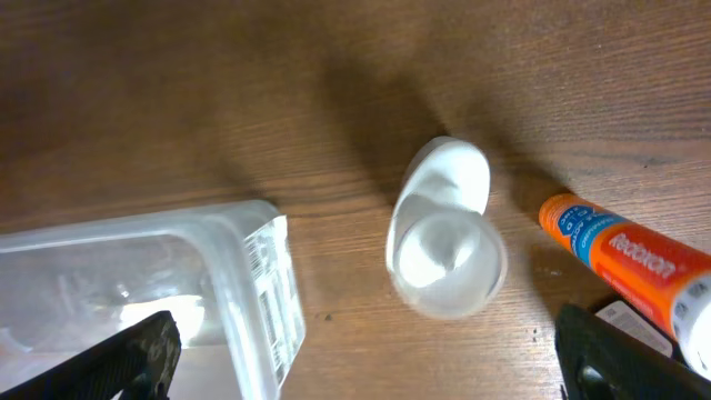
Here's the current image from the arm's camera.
Where do I need to move, side to side and up and down, to be pointing at the container at pixel column 656, row 270 (centimetres)?
=> 9.9 centimetres right and 0.2 centimetres up
Looking at this photo, what's the depth of the container at pixel column 656, row 270 (centimetres)?
=> Approx. 11.6 centimetres
